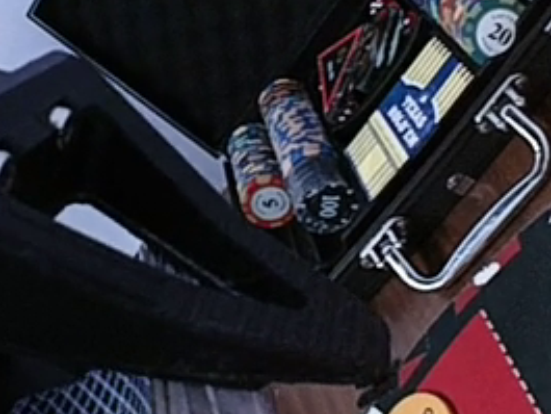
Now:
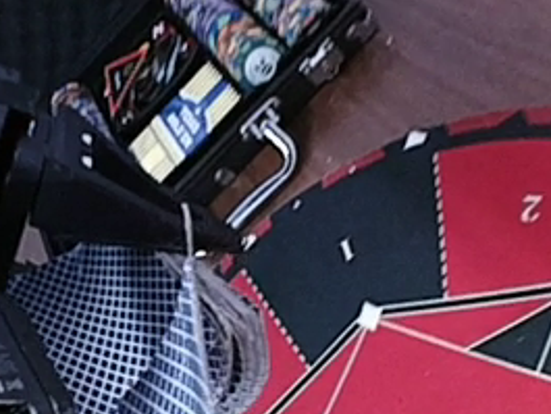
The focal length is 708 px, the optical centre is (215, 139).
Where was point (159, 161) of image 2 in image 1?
[379, 167]
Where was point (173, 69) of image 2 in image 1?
[395, 50]
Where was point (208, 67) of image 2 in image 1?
[435, 43]
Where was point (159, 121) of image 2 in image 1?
[378, 116]
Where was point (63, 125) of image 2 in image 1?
moved
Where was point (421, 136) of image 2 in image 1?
out of view
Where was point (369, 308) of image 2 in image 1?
out of view
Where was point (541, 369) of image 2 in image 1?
out of view
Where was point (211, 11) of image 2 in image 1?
out of view
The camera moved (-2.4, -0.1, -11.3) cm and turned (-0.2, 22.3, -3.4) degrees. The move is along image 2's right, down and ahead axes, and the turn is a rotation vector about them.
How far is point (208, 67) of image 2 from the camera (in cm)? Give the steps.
Same point in image 1: (435, 43)
Lens distortion: too large to triangulate
Estimated depth ~ 52.7 cm
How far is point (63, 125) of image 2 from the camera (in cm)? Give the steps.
Same point in image 1: it moved, so can't triangulate
Estimated depth ~ 21.7 cm
